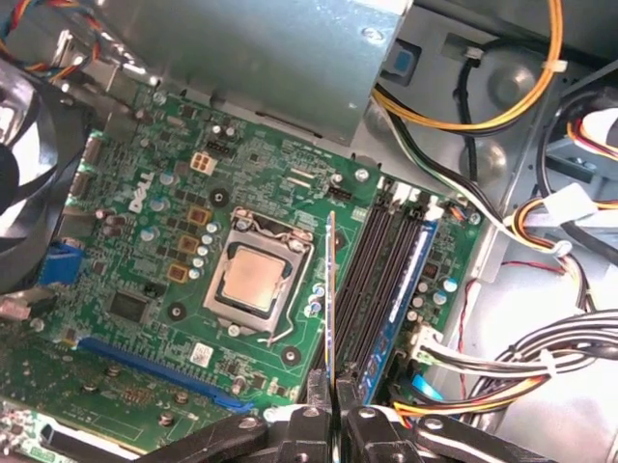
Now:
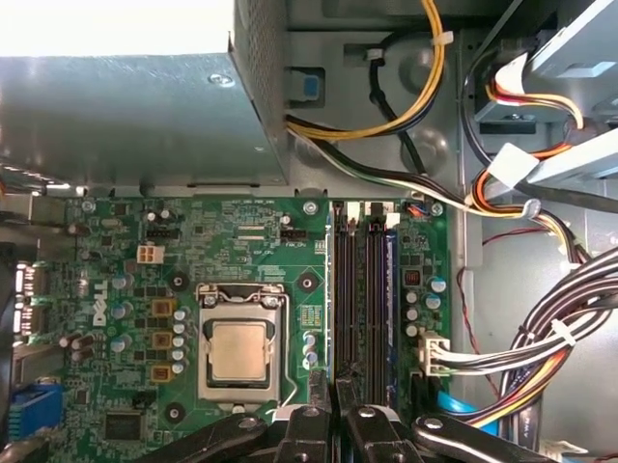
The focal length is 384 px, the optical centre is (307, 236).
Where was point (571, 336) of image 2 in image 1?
[554, 367]
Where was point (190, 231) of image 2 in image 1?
[245, 156]
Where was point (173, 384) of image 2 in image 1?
[183, 286]
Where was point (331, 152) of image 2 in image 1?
[402, 131]
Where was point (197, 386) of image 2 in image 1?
[205, 295]
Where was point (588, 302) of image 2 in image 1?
[578, 345]
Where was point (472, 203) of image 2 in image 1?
[510, 224]
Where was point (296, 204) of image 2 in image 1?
[350, 167]
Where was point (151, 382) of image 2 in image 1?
[165, 277]
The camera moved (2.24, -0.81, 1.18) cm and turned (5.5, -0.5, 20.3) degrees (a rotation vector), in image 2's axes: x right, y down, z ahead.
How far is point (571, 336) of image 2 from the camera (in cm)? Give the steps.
Same point in image 1: (554, 367)
Lens distortion: small
Corrected for the turn = (554, 367) rotated by (-5.5, 0.5, -20.3) degrees = (603, 310)
Parallax in x = 603 - 571 = 32 px
Pixels from centre = 603 - 307 = 296 px
Depth = (focal length × move right - pixels from centre × move ahead) / parallax = (384 × 2.24 - 296 × 1.18) / 32 = (860.16 - 349.28) / 32 = 510.88 / 32 = 16.0 cm
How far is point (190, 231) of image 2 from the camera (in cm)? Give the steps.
Same point in image 1: (245, 156)
Lens distortion: small
Corrected for the turn = (245, 156) rotated by (-5.5, 0.5, -20.3) degrees = (232, 219)
Parallax in x = 232 - 190 = 42 px
Pixels from centre = 232 - 307 = -75 px
Depth = (focal length × move right - pixels from centre × move ahead) / parallax = (384 × 2.24 - (-75) × 1.18) / 42 = (860.16 - (-88.5)) / 42 = 948.66 / 42 = 22.6 cm
